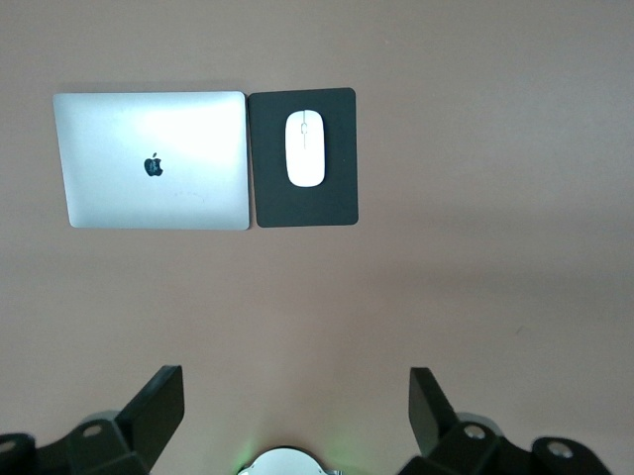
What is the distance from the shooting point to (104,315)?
26.58 inches

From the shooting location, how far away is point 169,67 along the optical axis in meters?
0.578

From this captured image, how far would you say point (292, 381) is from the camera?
685 millimetres

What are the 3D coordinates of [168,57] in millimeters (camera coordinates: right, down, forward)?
(-228, -278, 575)

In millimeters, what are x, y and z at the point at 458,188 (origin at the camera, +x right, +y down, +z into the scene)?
(215, -83, 596)

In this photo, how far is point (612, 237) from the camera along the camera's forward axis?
600 mm

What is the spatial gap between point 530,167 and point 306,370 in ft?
1.626

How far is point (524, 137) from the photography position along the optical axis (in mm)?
575

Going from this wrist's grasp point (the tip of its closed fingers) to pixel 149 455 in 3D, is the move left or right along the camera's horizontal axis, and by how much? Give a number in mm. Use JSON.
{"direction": "left", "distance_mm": 44}

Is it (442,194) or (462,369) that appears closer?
(442,194)

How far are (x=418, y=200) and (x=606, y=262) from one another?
0.320 m

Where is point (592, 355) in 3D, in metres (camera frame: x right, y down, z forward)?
(0.463, 0.194, 0.646)

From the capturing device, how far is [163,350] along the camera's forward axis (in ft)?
2.246

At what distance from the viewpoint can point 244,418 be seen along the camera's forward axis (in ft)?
2.320

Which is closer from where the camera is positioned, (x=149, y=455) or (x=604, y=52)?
(x=149, y=455)

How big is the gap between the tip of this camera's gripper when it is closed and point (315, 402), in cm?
57.5

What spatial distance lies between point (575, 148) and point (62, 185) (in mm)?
812

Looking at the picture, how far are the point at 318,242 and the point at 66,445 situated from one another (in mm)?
534

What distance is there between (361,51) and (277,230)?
297 mm

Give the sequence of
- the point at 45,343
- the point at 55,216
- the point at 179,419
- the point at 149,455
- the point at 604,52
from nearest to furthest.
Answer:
the point at 149,455 < the point at 179,419 < the point at 604,52 < the point at 55,216 < the point at 45,343

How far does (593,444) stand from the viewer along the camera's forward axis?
26.87 inches

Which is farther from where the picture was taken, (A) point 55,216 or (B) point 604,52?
(A) point 55,216

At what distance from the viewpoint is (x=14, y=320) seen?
2.250 feet

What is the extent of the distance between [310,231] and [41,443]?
679 mm

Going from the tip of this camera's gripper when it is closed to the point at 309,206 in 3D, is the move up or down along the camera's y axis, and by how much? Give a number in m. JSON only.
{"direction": "up", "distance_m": 0.119}

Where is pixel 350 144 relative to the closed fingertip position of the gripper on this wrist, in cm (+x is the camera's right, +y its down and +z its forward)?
(5.6, -21.1, 42.5)

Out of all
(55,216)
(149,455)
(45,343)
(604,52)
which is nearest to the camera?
(149,455)
